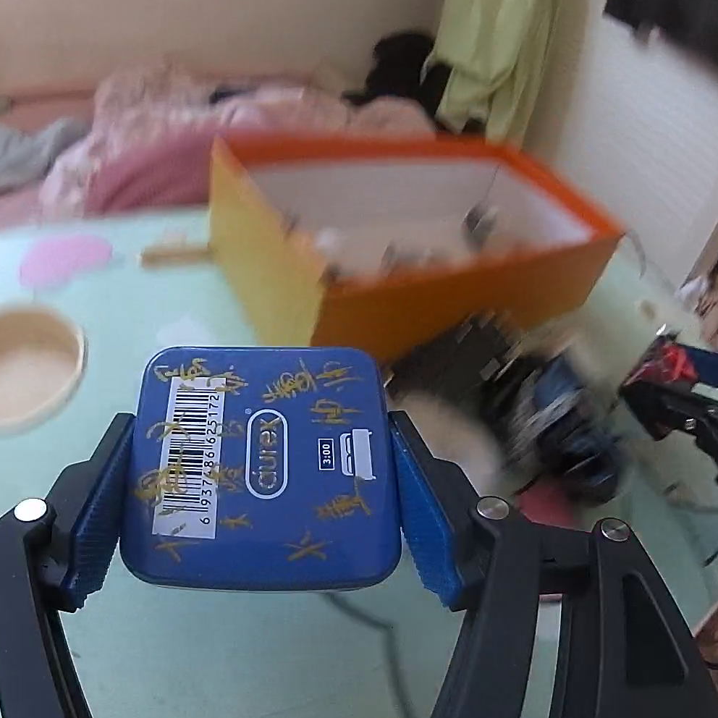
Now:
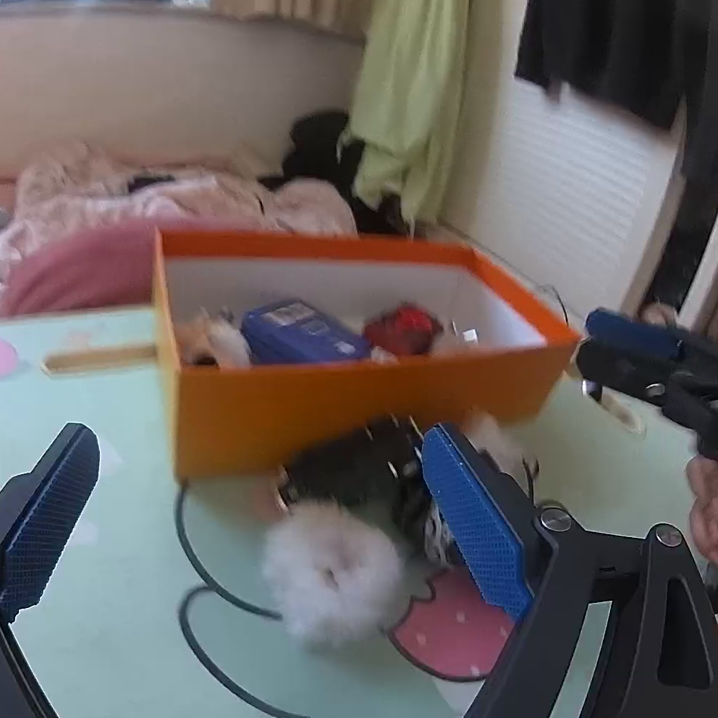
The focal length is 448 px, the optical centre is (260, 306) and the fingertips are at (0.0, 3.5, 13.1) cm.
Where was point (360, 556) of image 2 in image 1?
[461, 454]
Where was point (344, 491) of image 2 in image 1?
[445, 389]
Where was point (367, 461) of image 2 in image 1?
[462, 361]
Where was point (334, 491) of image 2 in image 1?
[437, 390]
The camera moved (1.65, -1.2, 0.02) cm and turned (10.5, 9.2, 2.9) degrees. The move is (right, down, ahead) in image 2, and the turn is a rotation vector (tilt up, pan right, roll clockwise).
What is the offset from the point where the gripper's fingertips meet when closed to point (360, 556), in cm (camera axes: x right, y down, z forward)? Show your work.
In image 1: (461, 454)
Lens distortion: too large to triangulate
Estimated depth ≈ 13.6 cm
Right of the camera ≈ 3.5 cm
Down from the camera ≈ 8.7 cm
From the fingertips = (right, down, depth) − fingertips = (3.5, 8.7, 13.6) − (0.0, 3.5, 13.1) = (3.5, 5.2, 0.5) cm
Would closing now pinch that exact spot? no
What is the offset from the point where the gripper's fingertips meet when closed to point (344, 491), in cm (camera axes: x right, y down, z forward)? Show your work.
In image 1: (445, 389)
Lens distortion: too large to triangulate
Estimated depth ≈ 16.7 cm
Right of the camera ≈ 3.3 cm
Down from the camera ≈ 7.4 cm
From the fingertips = (right, down, depth) − fingertips = (3.3, 7.4, 16.7) − (0.0, 3.5, 13.1) = (3.3, 3.9, 3.6) cm
Would closing now pinch that exact spot? no
